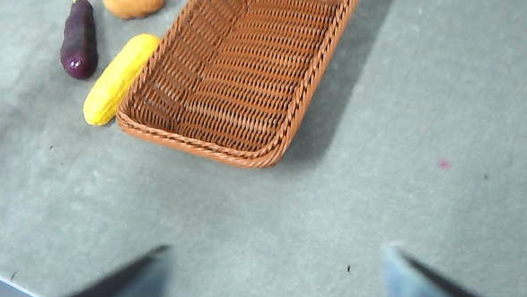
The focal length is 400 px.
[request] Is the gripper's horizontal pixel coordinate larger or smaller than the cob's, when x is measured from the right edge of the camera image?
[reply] Smaller.
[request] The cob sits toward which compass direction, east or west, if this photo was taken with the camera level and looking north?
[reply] West.
